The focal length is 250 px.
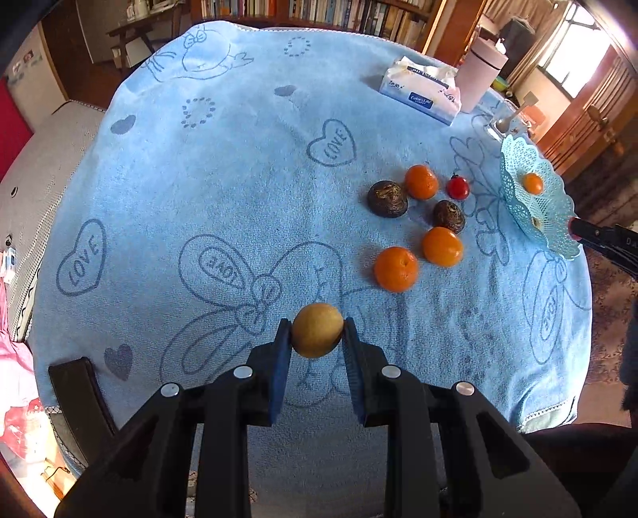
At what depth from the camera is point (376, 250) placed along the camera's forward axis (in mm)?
227

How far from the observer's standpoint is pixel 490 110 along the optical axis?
360mm

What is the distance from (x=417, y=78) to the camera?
0.890 feet

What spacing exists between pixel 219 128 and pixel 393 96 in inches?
10.33

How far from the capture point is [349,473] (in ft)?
0.51

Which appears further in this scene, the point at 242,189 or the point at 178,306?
the point at 242,189

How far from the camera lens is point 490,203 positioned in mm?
269

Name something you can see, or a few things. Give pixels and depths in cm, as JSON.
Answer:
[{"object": "blue towel", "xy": [239, 179], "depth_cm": 23.4}, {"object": "small yellow-brown fruit", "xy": [317, 330], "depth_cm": 10.7}]

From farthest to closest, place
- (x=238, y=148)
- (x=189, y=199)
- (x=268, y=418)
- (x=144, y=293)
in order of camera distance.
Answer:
(x=238, y=148)
(x=189, y=199)
(x=144, y=293)
(x=268, y=418)

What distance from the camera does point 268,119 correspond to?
0.862 feet

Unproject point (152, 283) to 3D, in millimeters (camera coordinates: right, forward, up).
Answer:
(-148, 184, -19)

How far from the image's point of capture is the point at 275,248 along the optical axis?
0.709 ft

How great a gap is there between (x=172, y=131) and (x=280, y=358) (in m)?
0.29

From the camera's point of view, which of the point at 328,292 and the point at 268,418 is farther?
the point at 328,292

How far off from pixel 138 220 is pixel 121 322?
10.0 cm

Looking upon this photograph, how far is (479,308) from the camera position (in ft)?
0.72

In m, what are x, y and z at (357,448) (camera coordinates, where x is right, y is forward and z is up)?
(0.034, 0.164, -0.159)

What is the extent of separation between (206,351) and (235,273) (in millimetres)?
72
